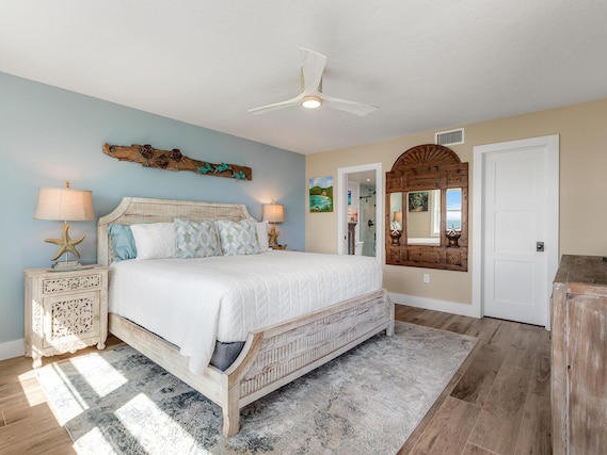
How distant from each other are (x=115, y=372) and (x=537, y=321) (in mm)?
4372

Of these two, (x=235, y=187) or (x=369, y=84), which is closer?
(x=369, y=84)

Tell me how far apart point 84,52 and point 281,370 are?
274cm

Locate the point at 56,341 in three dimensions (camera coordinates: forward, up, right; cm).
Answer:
(249, -94, -204)

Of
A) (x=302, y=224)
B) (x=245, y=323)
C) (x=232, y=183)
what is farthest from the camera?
(x=302, y=224)

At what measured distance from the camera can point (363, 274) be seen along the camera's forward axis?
9.48 ft

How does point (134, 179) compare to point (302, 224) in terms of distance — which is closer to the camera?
point (134, 179)

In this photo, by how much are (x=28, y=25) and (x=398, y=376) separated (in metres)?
3.56

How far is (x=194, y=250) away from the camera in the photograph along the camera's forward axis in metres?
3.27

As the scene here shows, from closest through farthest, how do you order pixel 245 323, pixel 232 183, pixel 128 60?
pixel 245 323
pixel 128 60
pixel 232 183

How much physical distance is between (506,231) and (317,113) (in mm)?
2733

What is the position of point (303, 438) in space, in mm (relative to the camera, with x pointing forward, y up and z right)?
(1692, -1157, -2)

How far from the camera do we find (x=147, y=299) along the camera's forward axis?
7.59ft

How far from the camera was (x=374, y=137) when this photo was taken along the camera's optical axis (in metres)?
4.64

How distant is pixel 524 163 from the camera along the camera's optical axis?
3708 millimetres

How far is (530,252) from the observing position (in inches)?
146

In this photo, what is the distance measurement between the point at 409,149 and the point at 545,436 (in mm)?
3592

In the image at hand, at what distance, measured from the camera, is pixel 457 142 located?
4.09 metres

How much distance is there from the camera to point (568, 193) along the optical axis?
132 inches

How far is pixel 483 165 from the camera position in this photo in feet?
13.0

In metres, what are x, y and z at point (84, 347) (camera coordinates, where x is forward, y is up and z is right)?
(2.74, -1.09, -1.98)

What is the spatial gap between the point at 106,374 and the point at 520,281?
4.41 meters
